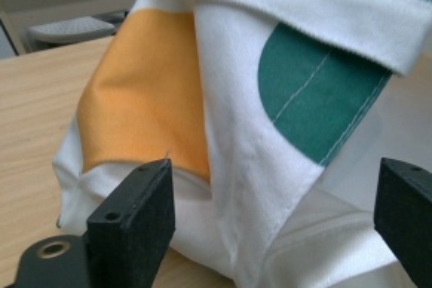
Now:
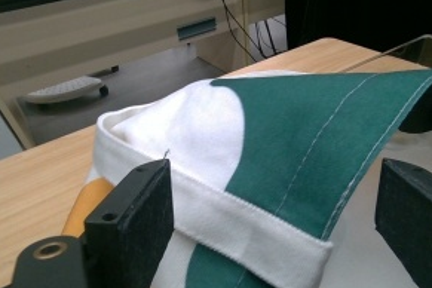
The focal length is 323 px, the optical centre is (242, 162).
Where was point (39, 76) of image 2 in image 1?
[52, 8]
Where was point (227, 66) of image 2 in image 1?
hidden
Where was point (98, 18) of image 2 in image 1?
out of view
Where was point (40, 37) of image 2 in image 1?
out of view
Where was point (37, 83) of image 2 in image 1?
[50, 16]
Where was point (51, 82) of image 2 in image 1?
[64, 16]
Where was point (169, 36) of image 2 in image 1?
out of view
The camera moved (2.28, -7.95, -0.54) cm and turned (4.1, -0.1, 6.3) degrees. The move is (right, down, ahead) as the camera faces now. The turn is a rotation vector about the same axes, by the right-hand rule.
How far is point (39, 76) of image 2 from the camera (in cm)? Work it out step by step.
Same point in image 1: (52, 8)
Lens distortion: small
Without the rotation = (52, 8) rotated by (-4.1, 0.1, -6.3) degrees = (44, 56)
Parallax in y = 56 - 76 = -20 px
Pixels from centre = 56 - 162 = -106 px
Depth = (focal length · move down - pixels from centre · move ahead) / parallax = (323 · (-7.95) - (-106) · (-0.54)) / (-20) = (-2567.85 - 57.24) / (-20) = -2625.09 / (-20) = 131.3 cm
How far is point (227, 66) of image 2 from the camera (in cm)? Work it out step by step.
Same point in image 1: hidden, so can't triangulate
Depth by eye ≈ 198.4 cm
